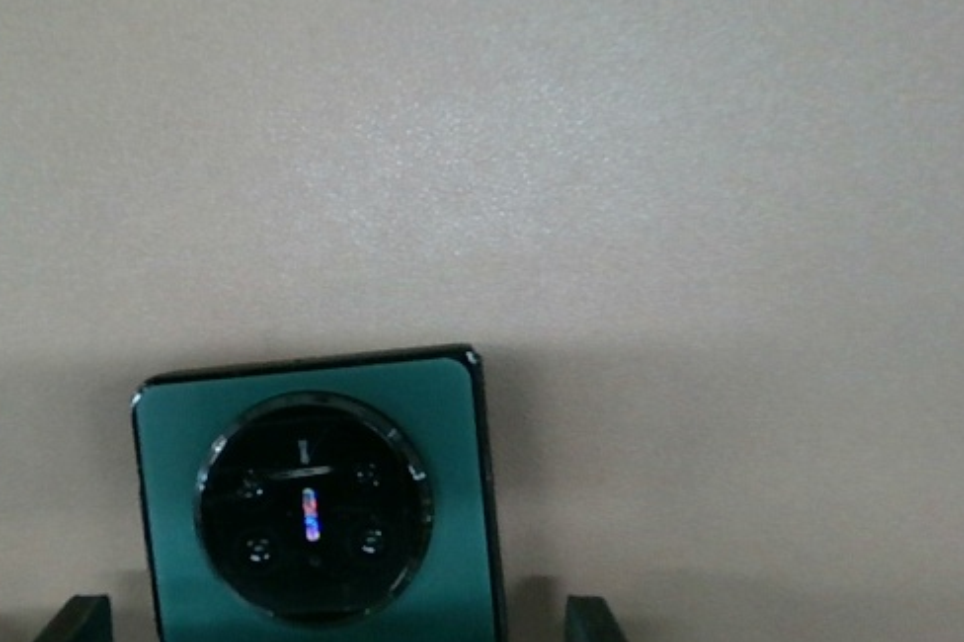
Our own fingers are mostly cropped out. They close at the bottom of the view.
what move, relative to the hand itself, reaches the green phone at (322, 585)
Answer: Looks like 0.2 centimeters to the left, 1.3 centimeters up and 1.4 centimeters back.
